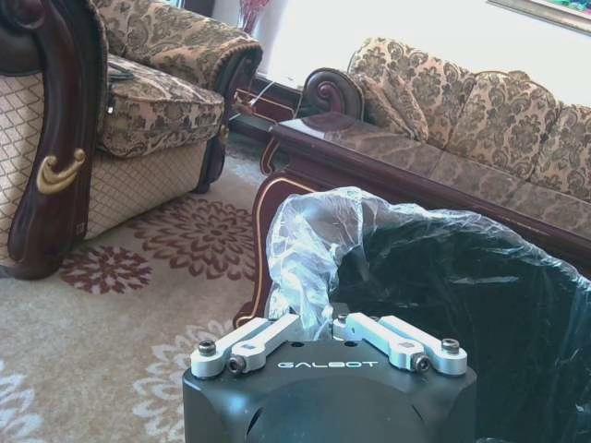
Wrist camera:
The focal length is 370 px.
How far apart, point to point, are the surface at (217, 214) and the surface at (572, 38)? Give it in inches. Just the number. 94.5
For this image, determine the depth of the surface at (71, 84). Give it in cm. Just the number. 68.5
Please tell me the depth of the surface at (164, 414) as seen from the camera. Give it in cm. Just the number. 63.7
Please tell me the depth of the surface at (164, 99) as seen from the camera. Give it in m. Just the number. 0.924
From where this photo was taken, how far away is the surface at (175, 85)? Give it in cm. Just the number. 105.4
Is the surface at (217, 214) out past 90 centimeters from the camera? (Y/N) Y
